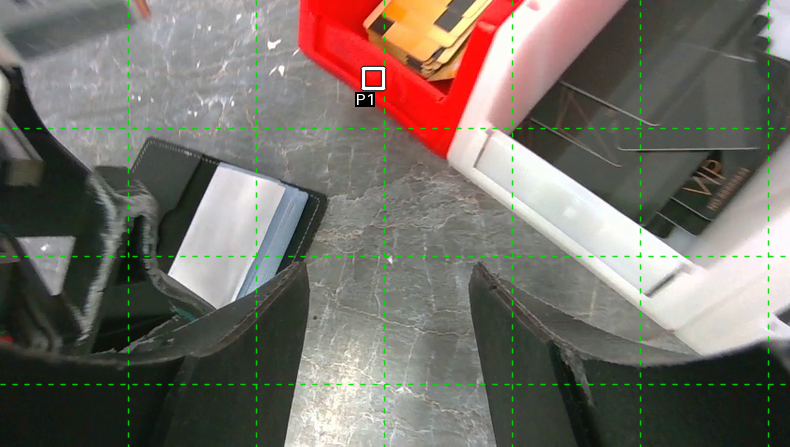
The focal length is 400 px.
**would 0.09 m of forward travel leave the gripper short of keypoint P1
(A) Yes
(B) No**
(A) Yes

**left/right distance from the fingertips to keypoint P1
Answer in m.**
Left by 0.009 m.

